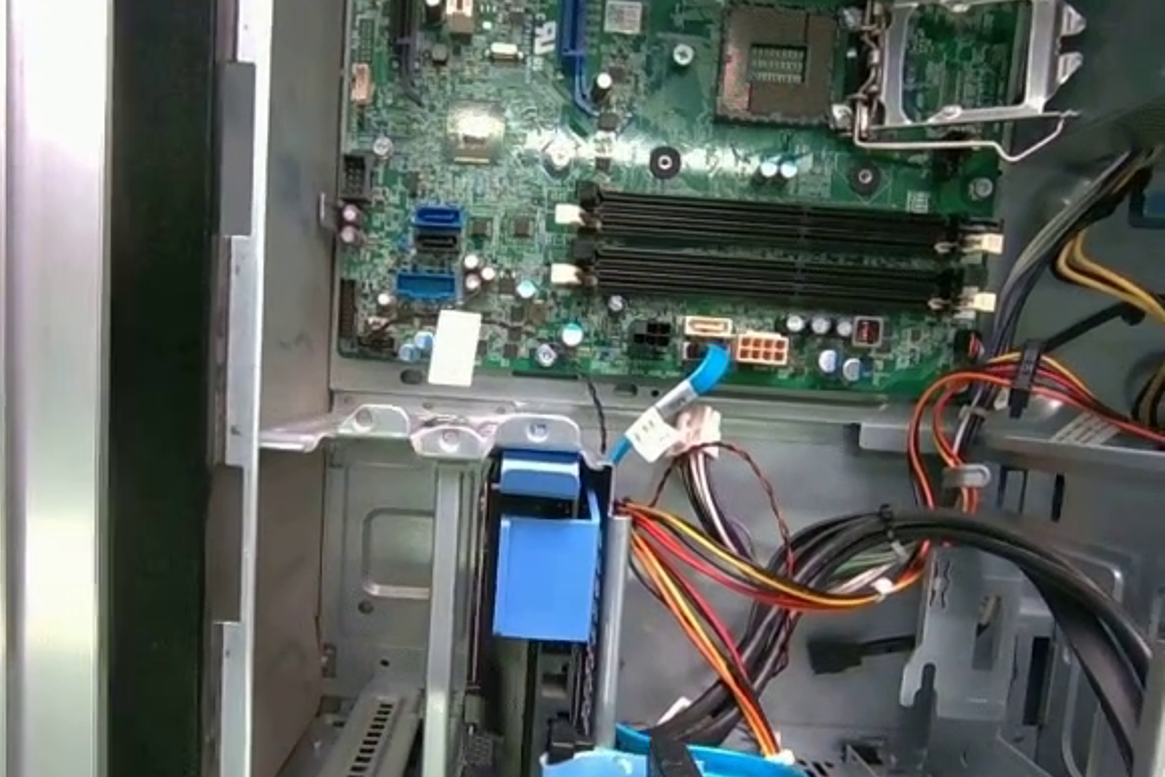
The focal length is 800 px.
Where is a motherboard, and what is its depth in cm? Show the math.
Position in the image: (608, 164)
Edge pixels: (341, 184), (994, 184)
Span in the image = 994 − 341 = 653 px
Physical span ≈ 24.4 cm
Distance from the camera = focal length × physical span ÷ span in the image = 800 × 24.4 ÷ 653 = 29.9 cm
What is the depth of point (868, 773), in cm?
30.0
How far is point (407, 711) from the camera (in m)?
0.31
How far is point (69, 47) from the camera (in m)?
0.31
